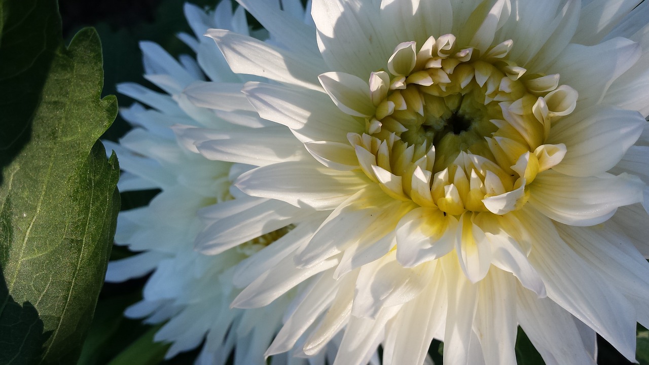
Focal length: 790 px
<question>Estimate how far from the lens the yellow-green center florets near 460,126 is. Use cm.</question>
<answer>Roughly 19.4cm.</answer>
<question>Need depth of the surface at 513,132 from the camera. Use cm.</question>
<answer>Roughly 18.1cm.</answer>
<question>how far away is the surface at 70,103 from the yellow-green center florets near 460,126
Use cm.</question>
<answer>Roughly 9.3cm.</answer>
